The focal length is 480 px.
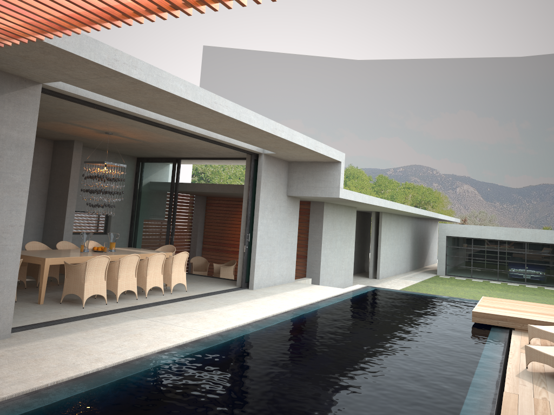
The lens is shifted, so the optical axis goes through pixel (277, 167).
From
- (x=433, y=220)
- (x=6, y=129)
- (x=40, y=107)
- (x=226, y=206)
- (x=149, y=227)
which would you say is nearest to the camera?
(x=6, y=129)

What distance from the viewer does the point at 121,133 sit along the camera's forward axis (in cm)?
1004

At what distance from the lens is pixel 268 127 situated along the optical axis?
28.7 feet

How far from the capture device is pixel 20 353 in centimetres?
540

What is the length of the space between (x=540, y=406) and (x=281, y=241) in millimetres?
8146

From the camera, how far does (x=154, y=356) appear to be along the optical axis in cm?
562

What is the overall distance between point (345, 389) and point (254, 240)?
664 centimetres

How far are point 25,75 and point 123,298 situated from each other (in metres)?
4.71

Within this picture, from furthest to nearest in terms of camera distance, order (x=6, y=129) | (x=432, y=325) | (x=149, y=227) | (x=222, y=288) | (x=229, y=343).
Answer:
(x=149, y=227) → (x=222, y=288) → (x=432, y=325) → (x=229, y=343) → (x=6, y=129)

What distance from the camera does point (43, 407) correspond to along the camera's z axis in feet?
13.2

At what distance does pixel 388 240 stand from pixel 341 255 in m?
6.42

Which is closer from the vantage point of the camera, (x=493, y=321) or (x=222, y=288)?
(x=493, y=321)

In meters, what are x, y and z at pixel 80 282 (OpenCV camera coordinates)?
(-3.27, 1.92, 7.96)

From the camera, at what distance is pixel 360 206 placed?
56.3ft

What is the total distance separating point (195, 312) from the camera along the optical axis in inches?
326

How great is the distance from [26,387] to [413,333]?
18.9ft

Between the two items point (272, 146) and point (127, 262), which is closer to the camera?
point (127, 262)

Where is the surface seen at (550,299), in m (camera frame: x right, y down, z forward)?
(10.56, 5.11, 18.46)

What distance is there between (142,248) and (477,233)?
59.6ft

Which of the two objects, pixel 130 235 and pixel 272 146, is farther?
pixel 130 235

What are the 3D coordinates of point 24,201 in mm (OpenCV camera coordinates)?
(-3234, 440, 6113)

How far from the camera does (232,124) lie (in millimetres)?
8244

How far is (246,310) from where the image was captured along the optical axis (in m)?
8.73
